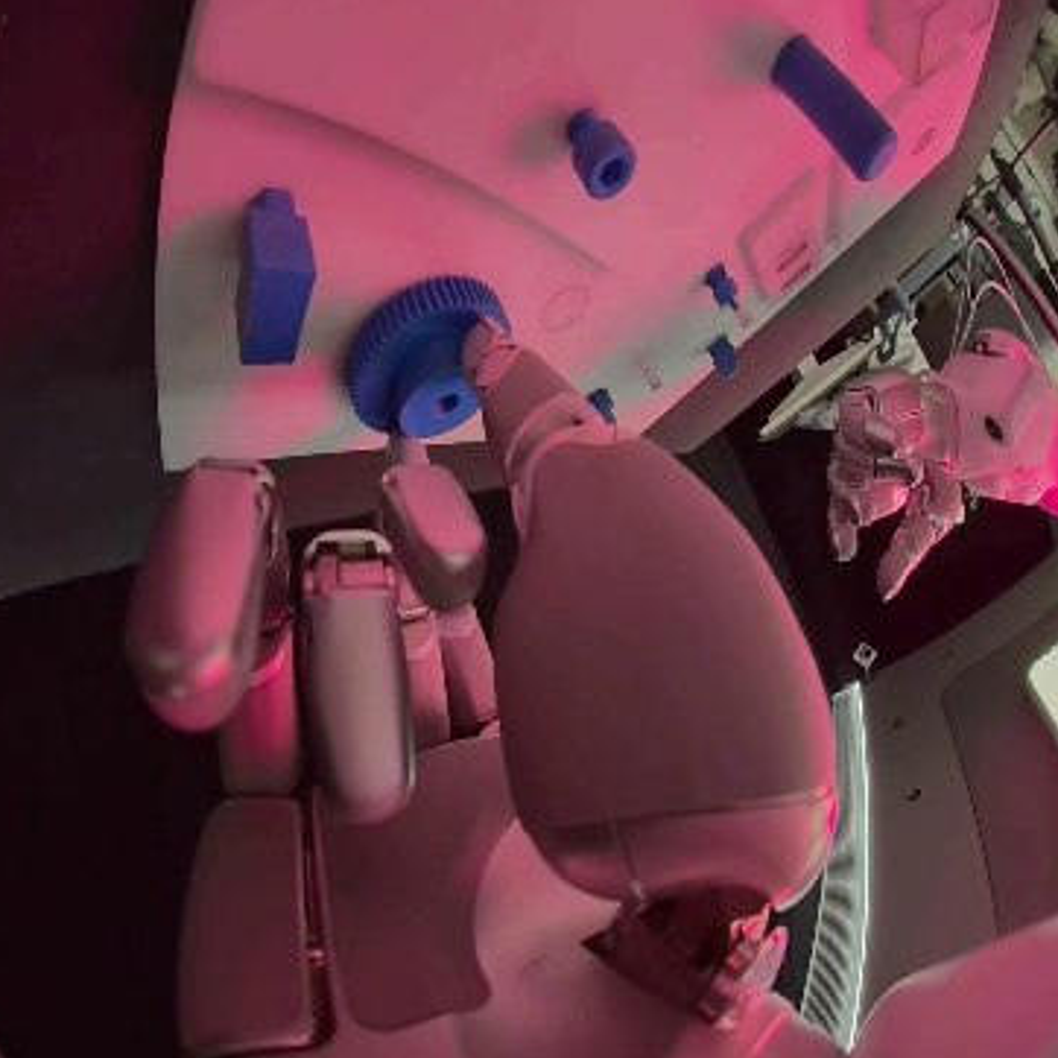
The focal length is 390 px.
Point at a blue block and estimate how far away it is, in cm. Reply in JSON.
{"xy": [276, 270], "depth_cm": 5.7}
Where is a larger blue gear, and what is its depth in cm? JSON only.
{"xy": [404, 360], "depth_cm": 11.4}
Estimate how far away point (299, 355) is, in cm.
10.4
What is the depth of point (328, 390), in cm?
12.4
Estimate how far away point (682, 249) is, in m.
0.147
